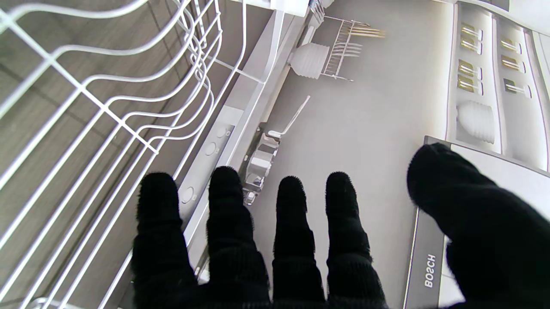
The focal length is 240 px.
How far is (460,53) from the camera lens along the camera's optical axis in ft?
2.00

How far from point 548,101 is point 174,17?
0.89 metres

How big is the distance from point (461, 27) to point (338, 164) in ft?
1.86

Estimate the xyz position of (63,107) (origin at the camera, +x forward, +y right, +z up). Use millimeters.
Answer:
(153, -141, 30)

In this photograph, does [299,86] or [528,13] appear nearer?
[299,86]

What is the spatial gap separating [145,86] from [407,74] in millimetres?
567

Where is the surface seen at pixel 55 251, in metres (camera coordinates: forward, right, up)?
(0.203, -0.194, -0.086)

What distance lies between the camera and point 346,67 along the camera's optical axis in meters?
0.56

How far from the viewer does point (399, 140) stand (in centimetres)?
49.9

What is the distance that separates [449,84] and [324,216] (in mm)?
460

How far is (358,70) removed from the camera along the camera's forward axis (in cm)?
55.4

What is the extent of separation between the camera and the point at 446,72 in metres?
0.58

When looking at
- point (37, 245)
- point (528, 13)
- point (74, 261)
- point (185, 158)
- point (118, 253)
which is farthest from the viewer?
point (528, 13)

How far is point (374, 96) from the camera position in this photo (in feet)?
1.75

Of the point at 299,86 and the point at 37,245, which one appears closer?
the point at 37,245

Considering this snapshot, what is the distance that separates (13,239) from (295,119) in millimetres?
431

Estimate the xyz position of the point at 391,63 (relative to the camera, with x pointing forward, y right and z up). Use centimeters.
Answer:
(57.0, 28.1, 22.0)

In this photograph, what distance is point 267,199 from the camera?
0.45 meters

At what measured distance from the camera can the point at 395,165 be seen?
47.8 cm

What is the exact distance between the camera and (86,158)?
0.20 m

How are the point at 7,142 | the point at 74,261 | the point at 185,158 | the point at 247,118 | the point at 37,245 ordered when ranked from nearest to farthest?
the point at 7,142
the point at 37,245
the point at 74,261
the point at 185,158
the point at 247,118

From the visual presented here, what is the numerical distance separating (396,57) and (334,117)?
0.25 metres

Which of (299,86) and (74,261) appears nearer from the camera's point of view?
(74,261)
